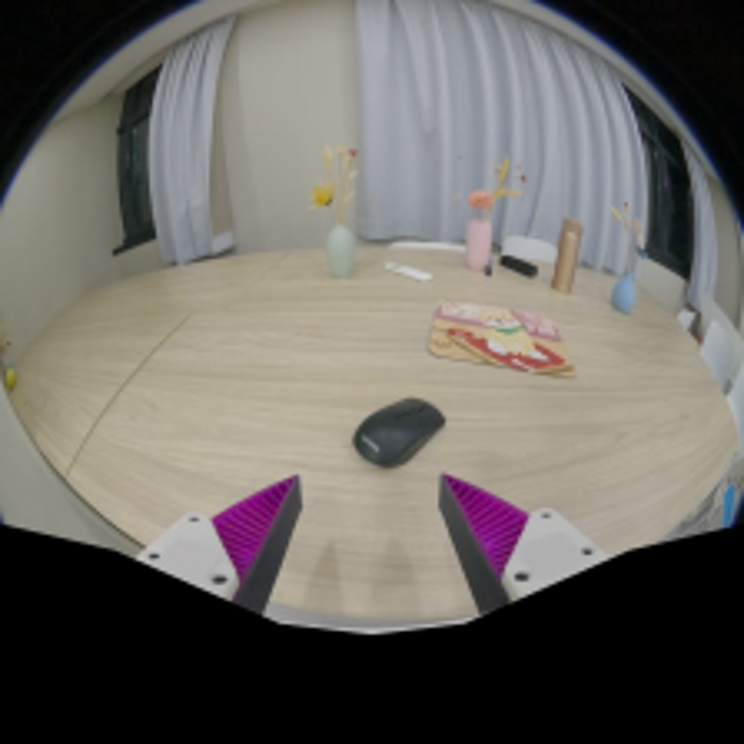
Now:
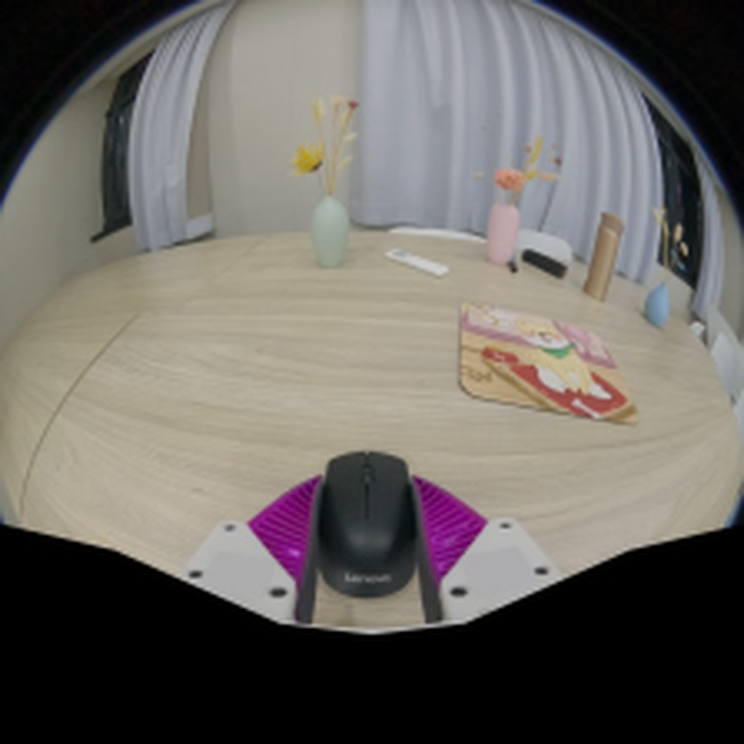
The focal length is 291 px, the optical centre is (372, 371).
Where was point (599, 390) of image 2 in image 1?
[538, 354]
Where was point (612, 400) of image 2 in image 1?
[550, 361]
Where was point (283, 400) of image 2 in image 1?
[316, 360]
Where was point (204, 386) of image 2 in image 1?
[261, 356]
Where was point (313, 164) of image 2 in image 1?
[326, 200]
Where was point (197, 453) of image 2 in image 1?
[262, 390]
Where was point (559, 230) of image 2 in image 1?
[545, 234]
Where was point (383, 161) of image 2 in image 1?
[383, 182]
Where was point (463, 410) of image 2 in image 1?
[428, 363]
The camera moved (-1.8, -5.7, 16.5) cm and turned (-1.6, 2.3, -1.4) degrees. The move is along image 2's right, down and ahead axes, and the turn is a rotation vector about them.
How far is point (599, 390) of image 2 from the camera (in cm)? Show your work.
Match in image 1: (538, 354)
Lens distortion: too large to triangulate
Depth by eye ≈ 27.5 cm
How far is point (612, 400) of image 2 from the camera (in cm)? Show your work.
Match in image 1: (550, 361)
Lens distortion: too large to triangulate
Depth by eye ≈ 26.2 cm
